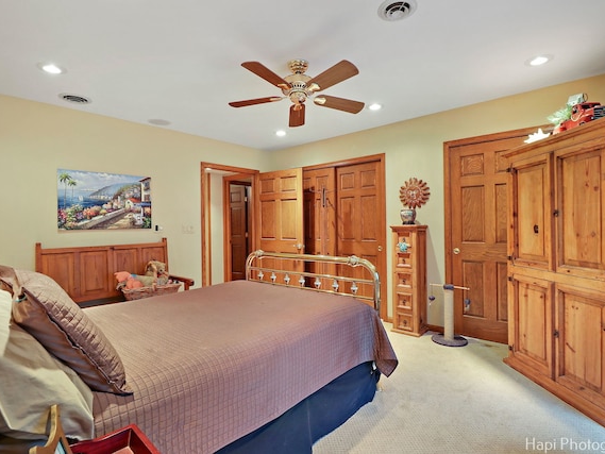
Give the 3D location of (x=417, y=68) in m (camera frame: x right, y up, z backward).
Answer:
(0.95, 1.30, -2.55)

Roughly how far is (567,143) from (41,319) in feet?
9.97

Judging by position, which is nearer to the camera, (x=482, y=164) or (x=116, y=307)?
(x=116, y=307)

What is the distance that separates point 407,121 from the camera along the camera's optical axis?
12.7 feet

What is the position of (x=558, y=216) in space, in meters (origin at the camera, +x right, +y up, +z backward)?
(1.87, 0.08, -2.24)

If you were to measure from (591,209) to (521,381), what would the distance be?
145cm

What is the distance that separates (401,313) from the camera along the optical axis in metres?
3.68

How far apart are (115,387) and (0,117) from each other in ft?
10.7

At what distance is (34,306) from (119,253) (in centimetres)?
290

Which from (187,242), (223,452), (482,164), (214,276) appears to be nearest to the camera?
(223,452)

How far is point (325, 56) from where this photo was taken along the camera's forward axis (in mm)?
2379

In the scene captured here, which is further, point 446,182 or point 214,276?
point 214,276

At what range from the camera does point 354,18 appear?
6.35 feet

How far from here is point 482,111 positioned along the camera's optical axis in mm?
3335

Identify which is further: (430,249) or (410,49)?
(430,249)

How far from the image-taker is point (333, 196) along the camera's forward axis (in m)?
4.62

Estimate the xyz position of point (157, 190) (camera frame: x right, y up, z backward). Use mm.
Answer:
(-1847, 463, -4048)

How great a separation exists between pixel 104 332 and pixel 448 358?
2837 millimetres

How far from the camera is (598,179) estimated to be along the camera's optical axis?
194 centimetres

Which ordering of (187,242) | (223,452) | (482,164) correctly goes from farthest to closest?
1. (187,242)
2. (482,164)
3. (223,452)

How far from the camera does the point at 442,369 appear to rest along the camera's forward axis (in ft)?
8.97

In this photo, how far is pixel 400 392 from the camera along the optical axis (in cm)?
237

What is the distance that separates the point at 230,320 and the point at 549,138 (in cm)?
257
